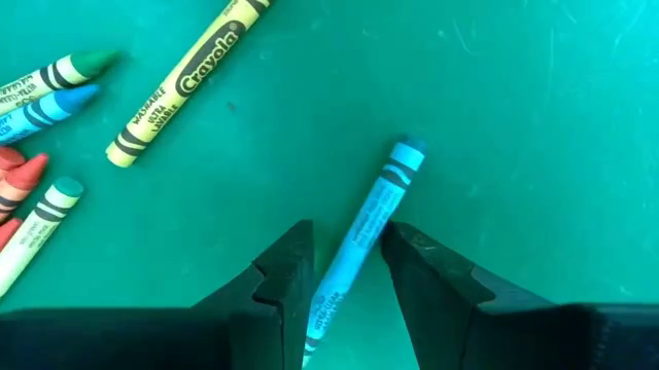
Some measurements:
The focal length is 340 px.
Q1. Camera distance of the blue crayon?
A1. 9.7 centimetres

Q2. How far above or below the gripper's pointing line does the blue crayon sit in the in-hand camera?
A2. up 0.7 centimetres

